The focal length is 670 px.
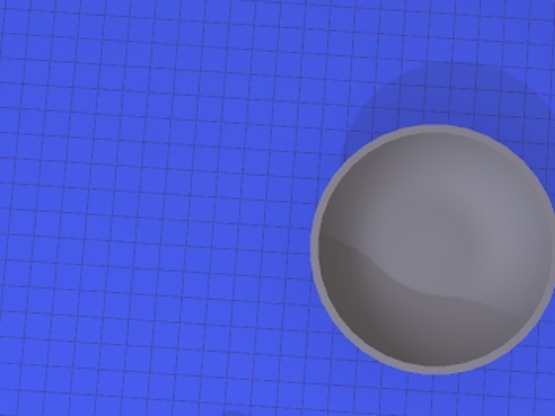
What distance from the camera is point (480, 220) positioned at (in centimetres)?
26.6

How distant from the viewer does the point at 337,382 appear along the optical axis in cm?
27.4

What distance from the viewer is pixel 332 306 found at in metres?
0.247

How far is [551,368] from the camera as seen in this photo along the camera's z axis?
10.39 inches

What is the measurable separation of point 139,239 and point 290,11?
0.115 metres

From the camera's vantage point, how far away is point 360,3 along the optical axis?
28.1 centimetres

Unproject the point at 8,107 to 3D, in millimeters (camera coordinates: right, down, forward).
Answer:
(-112, -42, 296)

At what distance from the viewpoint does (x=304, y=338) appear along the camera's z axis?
276mm

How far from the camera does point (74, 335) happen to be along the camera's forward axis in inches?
11.30

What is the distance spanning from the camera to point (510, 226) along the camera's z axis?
0.849 ft

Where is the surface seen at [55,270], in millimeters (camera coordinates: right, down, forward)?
(-91, 26, 289)

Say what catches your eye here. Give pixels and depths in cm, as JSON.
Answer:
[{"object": "bowl", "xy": [434, 248], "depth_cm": 26.8}]
